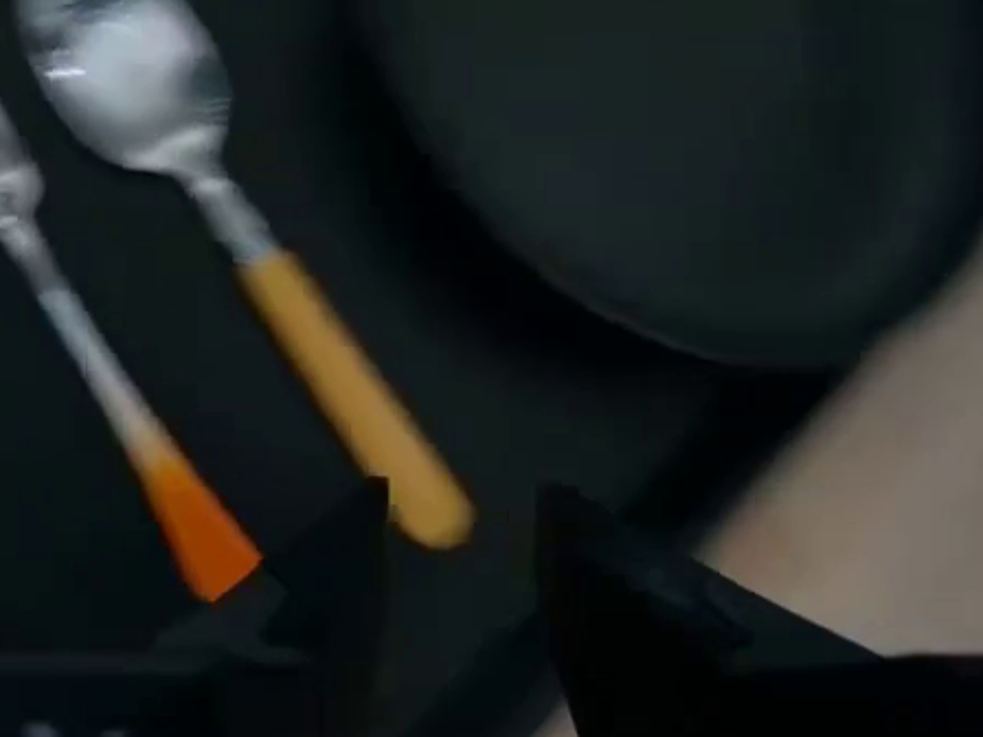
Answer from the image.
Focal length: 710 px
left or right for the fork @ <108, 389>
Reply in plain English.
Left, as far as I can tell.
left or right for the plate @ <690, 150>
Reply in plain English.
Right, as far as I can tell.
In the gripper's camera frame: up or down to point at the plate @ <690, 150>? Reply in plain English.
Up in the wrist-cam view.
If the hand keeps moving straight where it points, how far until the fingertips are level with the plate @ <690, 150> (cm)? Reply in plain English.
16.2 centimetres in the pointing direction.
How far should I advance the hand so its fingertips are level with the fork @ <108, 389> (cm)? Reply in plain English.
Approx. 7.1 centimetres.
